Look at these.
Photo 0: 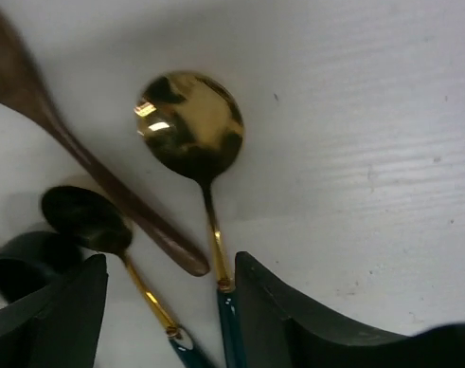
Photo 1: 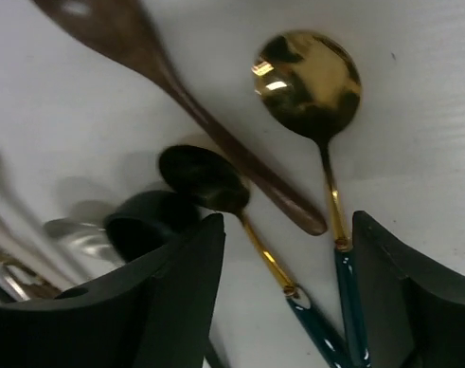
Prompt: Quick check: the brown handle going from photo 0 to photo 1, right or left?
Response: right

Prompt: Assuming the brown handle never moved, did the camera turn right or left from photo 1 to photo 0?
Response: right

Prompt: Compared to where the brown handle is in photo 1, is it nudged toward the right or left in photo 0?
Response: left

